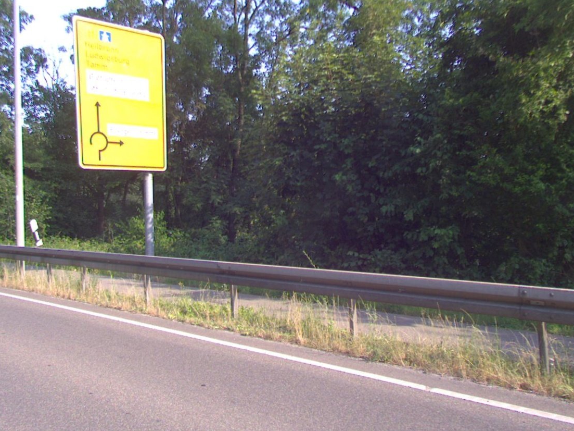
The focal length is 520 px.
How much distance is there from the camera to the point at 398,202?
10.6 metres

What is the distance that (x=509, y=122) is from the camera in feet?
27.0

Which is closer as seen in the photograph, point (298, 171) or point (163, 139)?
point (298, 171)

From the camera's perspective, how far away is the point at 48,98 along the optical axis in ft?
106

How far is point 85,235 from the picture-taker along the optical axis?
34.8 m

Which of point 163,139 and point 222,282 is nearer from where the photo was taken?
point 222,282

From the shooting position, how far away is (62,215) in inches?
1148

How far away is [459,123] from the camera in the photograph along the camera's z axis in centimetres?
866

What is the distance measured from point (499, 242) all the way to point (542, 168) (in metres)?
2.53

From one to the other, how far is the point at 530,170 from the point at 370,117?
284 centimetres

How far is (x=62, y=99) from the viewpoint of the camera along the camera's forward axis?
106 ft

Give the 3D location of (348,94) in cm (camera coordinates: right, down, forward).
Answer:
(117, -226, 1006)

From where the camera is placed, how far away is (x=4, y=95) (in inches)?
1223

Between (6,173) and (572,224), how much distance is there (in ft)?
81.7

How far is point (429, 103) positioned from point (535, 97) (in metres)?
2.63

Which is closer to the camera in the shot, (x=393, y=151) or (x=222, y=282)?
(x=222, y=282)

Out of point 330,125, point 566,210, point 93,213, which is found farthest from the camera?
point 93,213

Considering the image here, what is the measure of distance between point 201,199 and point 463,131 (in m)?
15.0

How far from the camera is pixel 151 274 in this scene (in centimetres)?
822

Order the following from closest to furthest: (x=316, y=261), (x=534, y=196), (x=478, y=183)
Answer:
(x=534, y=196) → (x=478, y=183) → (x=316, y=261)

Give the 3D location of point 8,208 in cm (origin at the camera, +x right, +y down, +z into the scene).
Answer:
(-1346, -31, 2409)

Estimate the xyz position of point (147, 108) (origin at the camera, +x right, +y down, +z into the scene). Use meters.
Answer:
(-3.48, -2.58, 12.59)

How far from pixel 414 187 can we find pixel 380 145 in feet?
5.18
